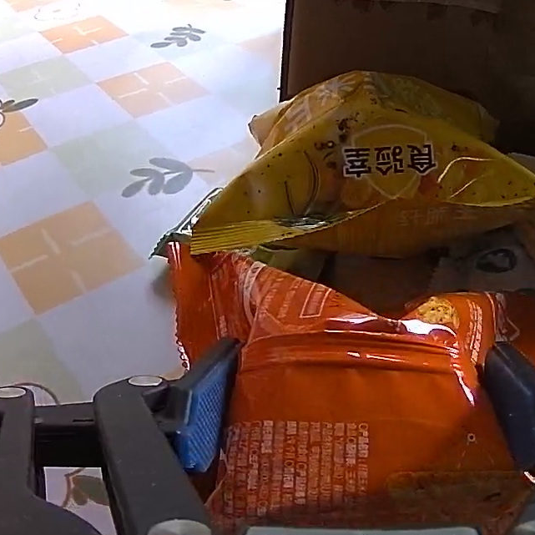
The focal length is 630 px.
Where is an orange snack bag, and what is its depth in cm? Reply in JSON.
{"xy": [360, 417], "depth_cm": 11.7}
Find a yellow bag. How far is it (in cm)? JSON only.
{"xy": [378, 164], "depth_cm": 22.1}
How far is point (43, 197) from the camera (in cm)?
28.6
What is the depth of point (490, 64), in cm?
29.8
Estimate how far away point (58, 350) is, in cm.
22.0
